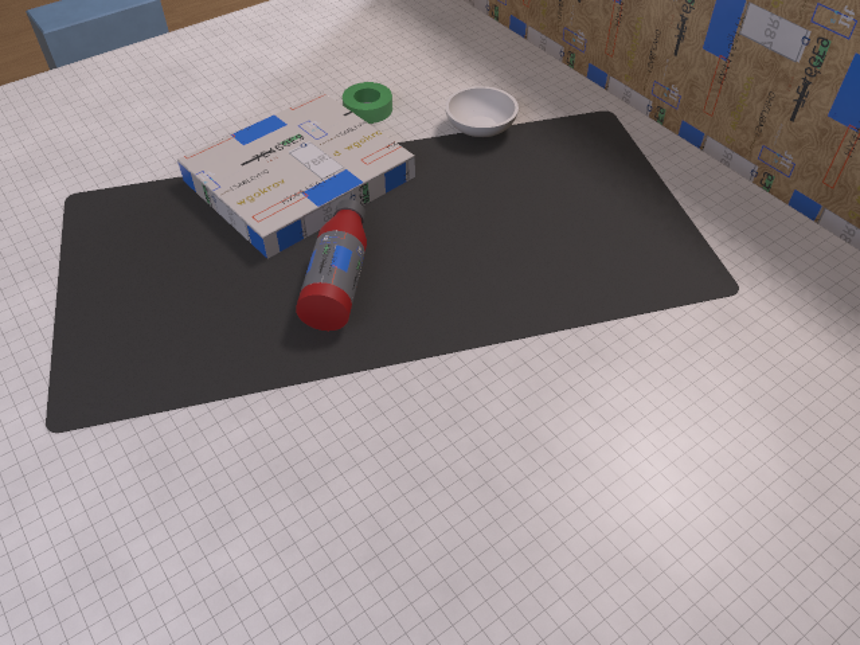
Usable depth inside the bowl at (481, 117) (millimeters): 26
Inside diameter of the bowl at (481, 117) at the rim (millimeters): 76
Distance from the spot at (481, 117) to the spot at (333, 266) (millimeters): 329
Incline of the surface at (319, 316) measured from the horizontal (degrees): 90
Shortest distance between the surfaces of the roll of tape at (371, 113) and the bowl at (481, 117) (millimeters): 69
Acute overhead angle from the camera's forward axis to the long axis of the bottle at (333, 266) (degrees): 7
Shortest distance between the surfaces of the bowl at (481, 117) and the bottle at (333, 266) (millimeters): 173
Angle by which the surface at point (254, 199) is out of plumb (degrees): 90
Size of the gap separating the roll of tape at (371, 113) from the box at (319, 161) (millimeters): 14
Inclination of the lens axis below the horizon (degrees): 49
